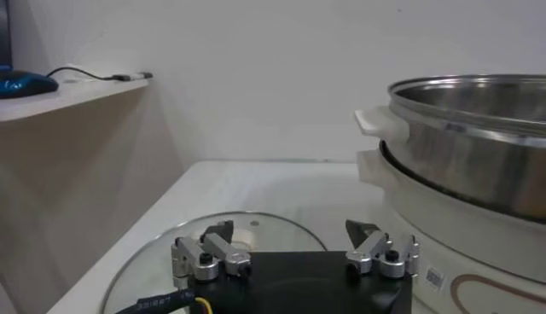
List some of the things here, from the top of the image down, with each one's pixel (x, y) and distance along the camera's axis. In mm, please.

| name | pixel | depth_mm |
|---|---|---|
| blue computer mouse | [14, 84] | 432 |
| stainless steel steamer pot | [479, 140] | 213 |
| white electric cooker | [474, 259] | 251 |
| glass pot lid | [148, 272] | 370 |

